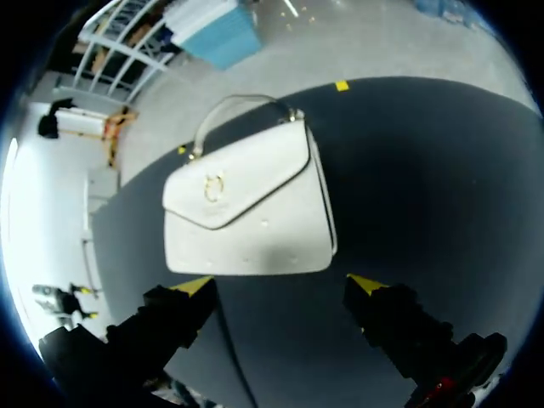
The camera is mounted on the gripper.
Input: Determine whether the bag seen at <247, 205> is positioned farther from the camera than pixel <206, 87>.
Output: no
Input: Determine whether pixel <433, 201> is positioned farther from the camera than pixel <227, 94>.
Output: no
Input: Determine whether pixel <226, 247> is positioned farther from the camera than pixel <158, 118>.
Output: no
Input: Between pixel <433, 201> and pixel <206, 87>, what's the distance?
Output: 69.7 inches
Input: So how far away from us is pixel <394, 254> in this picture?
Output: 6.2 inches
Input: how far is it pixel <158, 118> to the bag seen at <247, 205>
Output: 88.2 inches
Input: Say how far pixel <394, 254> is from pixel <226, 247>.
Output: 6.7 inches
Input: How far apart are pixel <227, 94> and pixel <338, 342> in real space, point to point?
Output: 60.7 inches
